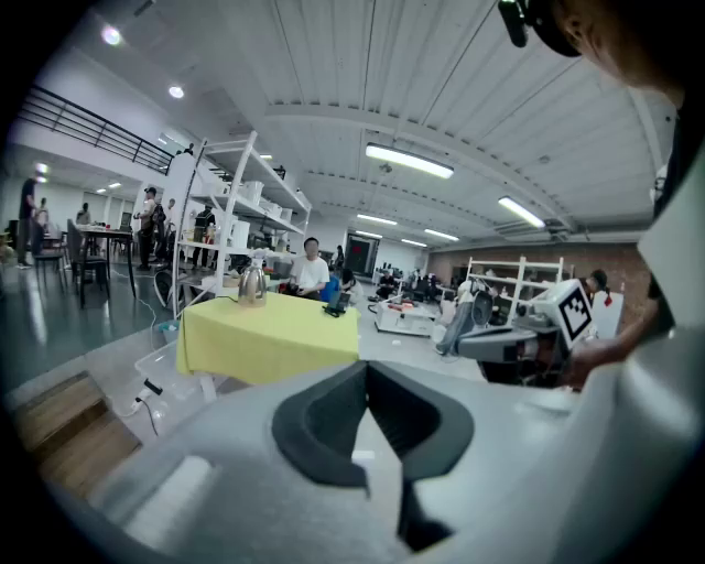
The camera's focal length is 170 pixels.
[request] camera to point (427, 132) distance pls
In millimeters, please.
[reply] 1534 millimeters or so.
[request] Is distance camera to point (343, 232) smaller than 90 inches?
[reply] no
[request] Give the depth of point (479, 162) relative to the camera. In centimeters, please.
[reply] It's roughly 161 centimeters from the lens.
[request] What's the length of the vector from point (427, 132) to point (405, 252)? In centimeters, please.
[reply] Estimated: 413 centimeters.
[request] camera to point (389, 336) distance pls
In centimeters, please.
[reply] Point (389, 336) sits about 264 centimeters away.
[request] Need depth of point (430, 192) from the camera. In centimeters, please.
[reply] Around 323 centimeters.
